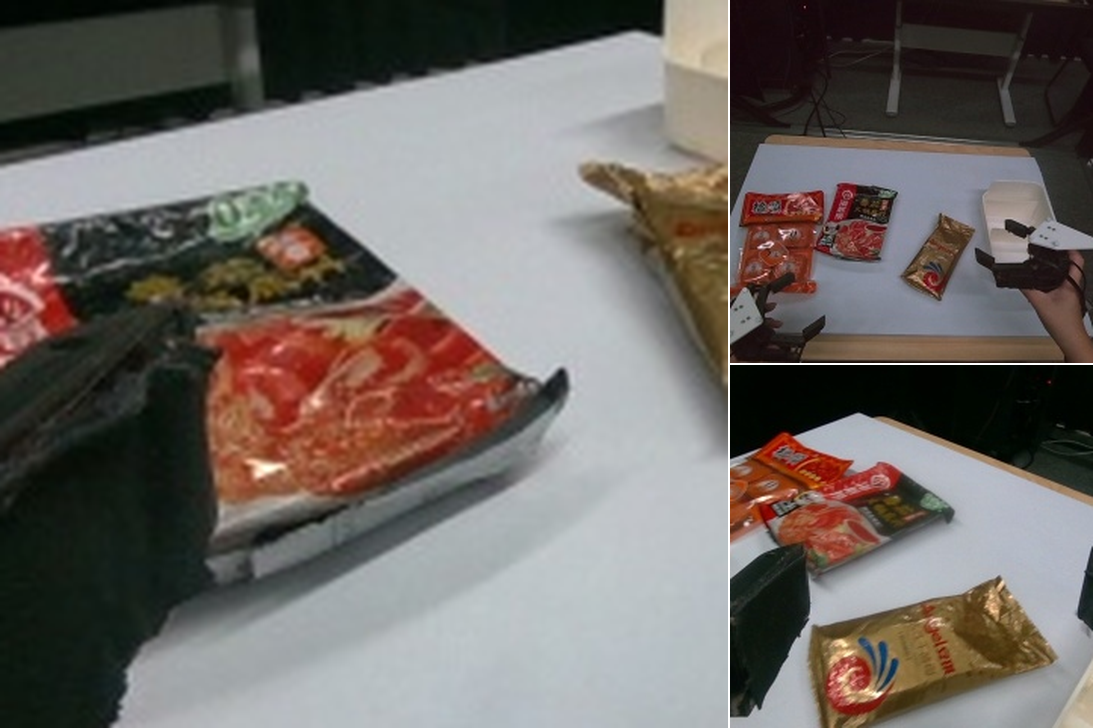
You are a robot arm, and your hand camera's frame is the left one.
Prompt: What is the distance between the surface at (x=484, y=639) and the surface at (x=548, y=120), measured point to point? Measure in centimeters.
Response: roughly 40cm

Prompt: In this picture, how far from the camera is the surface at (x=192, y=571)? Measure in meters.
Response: roughly 0.09m

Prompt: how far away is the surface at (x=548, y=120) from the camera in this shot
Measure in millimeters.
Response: roughly 570mm

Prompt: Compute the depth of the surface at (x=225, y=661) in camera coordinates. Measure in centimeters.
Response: roughly 24cm

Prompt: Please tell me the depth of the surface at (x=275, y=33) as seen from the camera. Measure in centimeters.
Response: roughly 255cm

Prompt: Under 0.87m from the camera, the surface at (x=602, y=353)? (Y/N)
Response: Y

